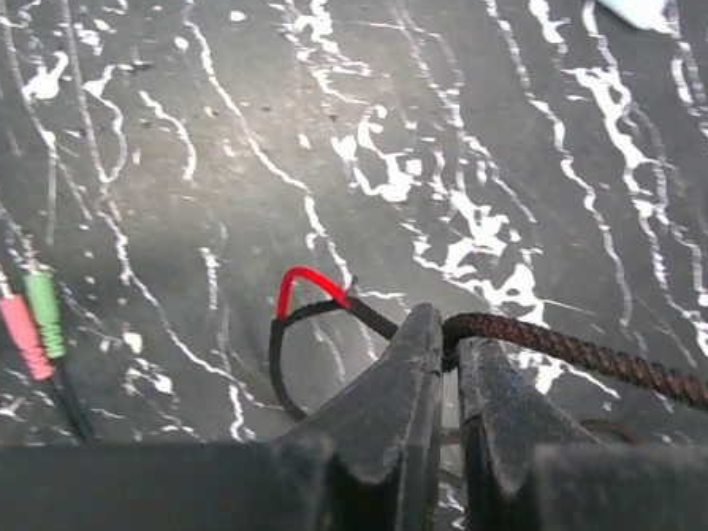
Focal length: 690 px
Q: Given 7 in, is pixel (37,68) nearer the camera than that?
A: no
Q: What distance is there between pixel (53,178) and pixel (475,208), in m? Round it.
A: It comes to 0.19 m.
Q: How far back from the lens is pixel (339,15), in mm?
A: 319 mm.
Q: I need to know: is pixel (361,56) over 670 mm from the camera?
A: no
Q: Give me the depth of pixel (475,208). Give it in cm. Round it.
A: The depth is 34 cm.
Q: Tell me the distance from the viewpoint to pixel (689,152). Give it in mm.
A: It's about 369 mm away.
